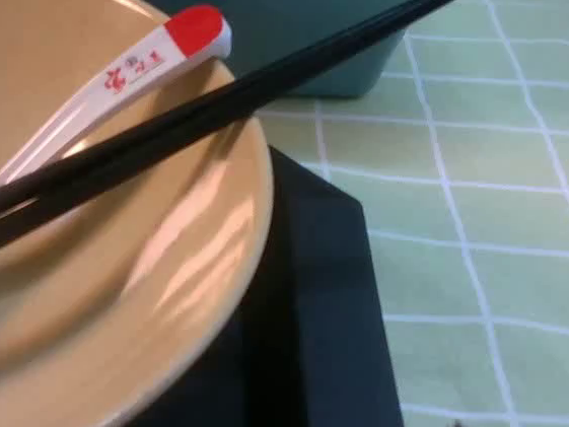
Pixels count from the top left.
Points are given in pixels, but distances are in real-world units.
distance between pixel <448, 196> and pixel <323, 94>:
0.074 meters.
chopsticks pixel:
<103, 162>
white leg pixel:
White leg not found.
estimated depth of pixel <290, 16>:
0.345 meters.
